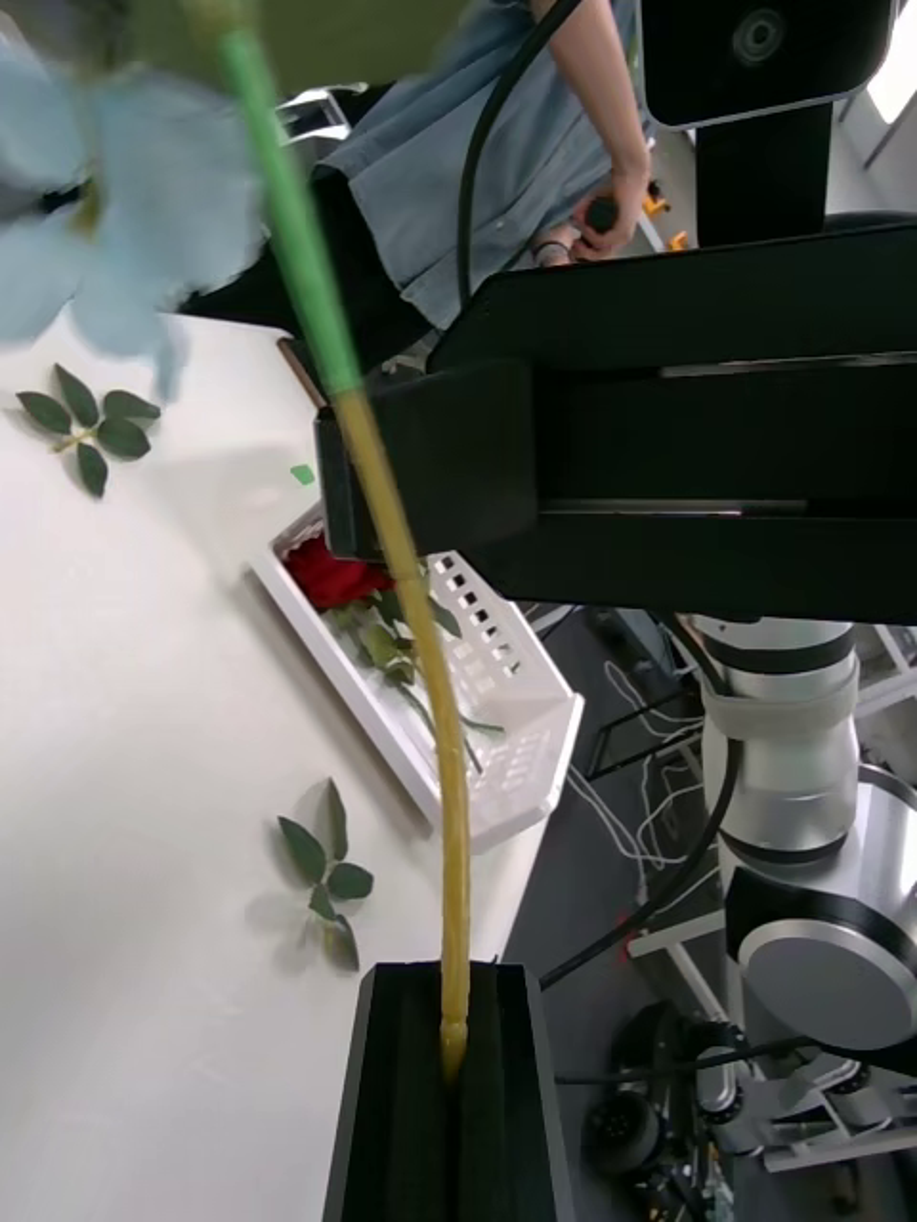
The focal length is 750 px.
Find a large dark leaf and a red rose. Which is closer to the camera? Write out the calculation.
Large dark leaf: at (306, 854), depth ≈ 55.9 cm
Red rose: at (323, 579), depth ≈ 69.0 cm
Depths: 55.9 < 69.0
Closer: large dark leaf
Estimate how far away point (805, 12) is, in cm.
13.6
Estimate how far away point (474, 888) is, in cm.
73.8
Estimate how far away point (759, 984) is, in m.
0.365
